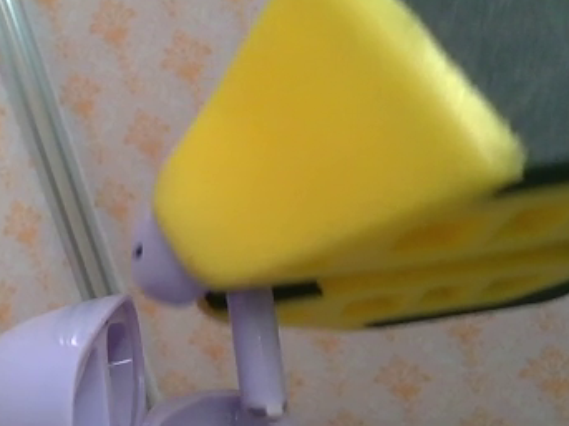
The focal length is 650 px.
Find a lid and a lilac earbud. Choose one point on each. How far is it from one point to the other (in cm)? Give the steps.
Lid: pixel (52, 408), depth ≈ 5.9 cm
Lilac earbud: pixel (160, 272), depth ≈ 8.1 cm
Difference across the image ≈ 1.4 cm
Depth difference = 8.1 − 5.9 = 2.2 cm
Total distance = √(difference across the image² + depth difference²) = √(1.4² + 2.2²) = 2.6 cm
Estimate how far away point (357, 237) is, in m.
0.068
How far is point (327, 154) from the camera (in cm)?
6.7
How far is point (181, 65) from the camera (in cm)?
66.0
